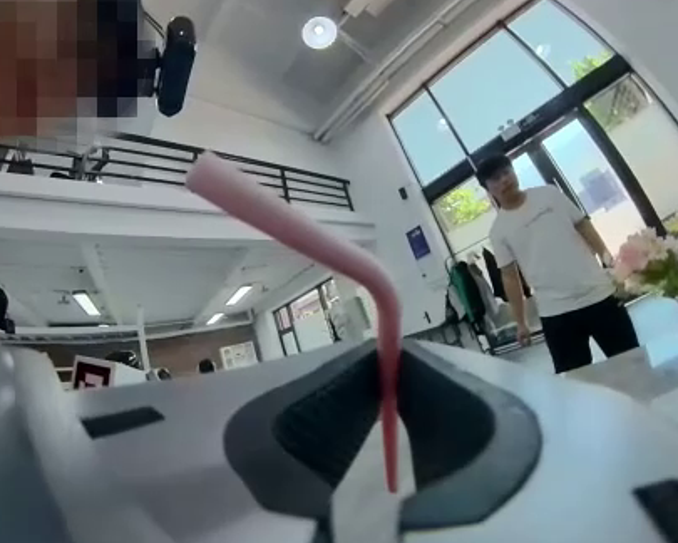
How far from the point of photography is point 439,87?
3261 millimetres

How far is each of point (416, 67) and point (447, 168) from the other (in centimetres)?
182.1

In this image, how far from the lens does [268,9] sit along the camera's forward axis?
276.5cm

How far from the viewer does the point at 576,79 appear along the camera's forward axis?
171.1 cm

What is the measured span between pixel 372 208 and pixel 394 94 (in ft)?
6.688

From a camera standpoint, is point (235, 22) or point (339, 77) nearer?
point (235, 22)

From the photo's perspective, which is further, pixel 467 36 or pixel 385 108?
pixel 385 108

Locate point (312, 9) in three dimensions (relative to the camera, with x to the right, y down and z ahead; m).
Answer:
(-0.700, -4.209, 2.847)

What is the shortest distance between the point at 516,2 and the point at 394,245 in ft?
14.599

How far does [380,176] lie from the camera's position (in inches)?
156.60

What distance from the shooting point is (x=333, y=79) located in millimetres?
4277

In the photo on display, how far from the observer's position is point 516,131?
7.862 ft

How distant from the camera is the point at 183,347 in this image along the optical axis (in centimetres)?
640.4

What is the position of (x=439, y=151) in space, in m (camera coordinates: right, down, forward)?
(1.551, -1.861, 3.433)

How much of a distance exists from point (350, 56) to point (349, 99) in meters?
1.160

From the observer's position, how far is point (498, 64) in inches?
96.96

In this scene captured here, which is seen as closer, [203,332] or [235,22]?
[235,22]

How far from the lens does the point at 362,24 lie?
3.085m

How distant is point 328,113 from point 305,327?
4.988m

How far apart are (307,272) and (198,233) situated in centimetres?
324.0

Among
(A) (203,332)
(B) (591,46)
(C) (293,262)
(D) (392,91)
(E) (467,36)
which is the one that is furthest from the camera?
(A) (203,332)

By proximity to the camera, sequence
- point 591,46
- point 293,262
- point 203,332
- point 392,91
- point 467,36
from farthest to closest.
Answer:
point 203,332, point 293,262, point 392,91, point 467,36, point 591,46

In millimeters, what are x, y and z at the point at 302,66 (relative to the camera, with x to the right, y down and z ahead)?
(-894, -3825, 3890)
